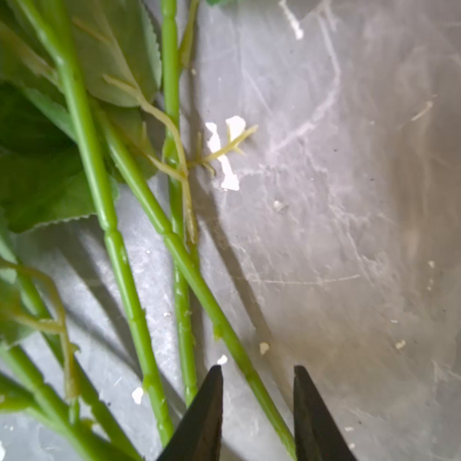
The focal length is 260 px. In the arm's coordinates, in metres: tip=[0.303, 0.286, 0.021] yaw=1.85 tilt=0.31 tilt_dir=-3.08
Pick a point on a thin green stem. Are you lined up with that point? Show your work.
Thin green stem: pixel (170, 52)
Going straight down, the gripper lands at: (253, 363)
Gap right in the picture ≈ -0.028 m
Gap up in the picture ≈ 0.105 m
Picture right, in the arm's axes = (cos(yaw), sin(yaw)) = (cos(1.85), sin(1.85)) = (-0.276, 0.961)
Picture up, in the arm's axes = (-sin(yaw), cos(yaw)) = (-0.961, -0.276)
Move = gap right × picture right + gap up × picture up = -0.028 × (-0.276, 0.961) + 0.105 × (-0.961, -0.276) = (-0.093, -0.056) m
Target = tip + move = (0.303, 0.286) + (-0.093, -0.056) = (0.210, 0.230) m
Length of the move = √((-0.093)² + (-0.056)²) = 0.109 m
Lined up (within 0.02 m)? 0.109 ≥ 0.02, so no
